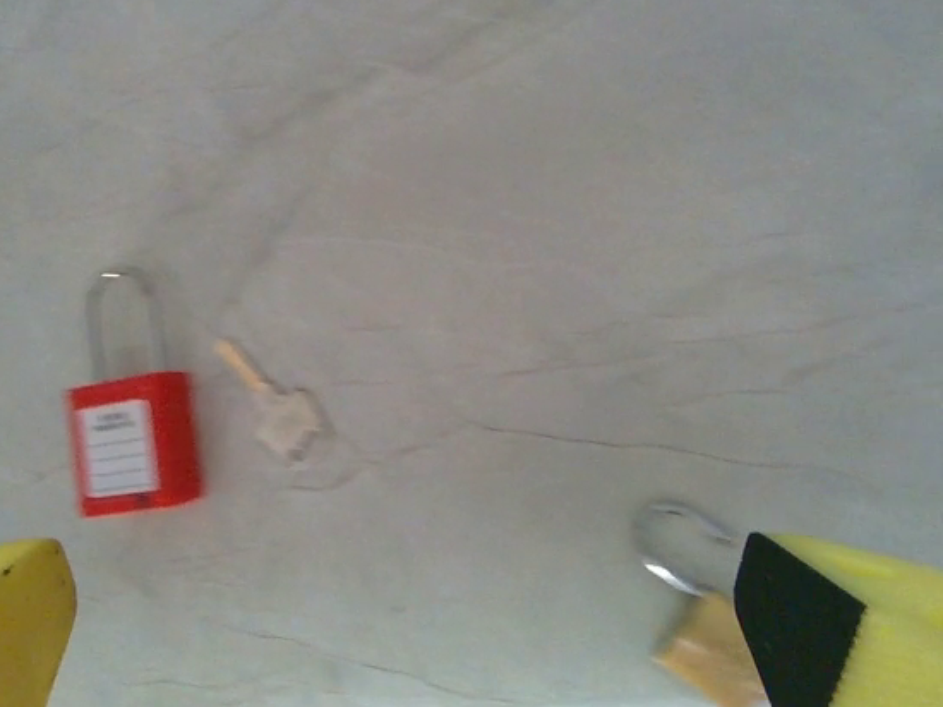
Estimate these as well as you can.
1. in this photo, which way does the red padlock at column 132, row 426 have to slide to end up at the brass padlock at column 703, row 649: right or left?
right
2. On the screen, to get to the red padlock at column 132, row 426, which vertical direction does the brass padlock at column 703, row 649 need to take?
up
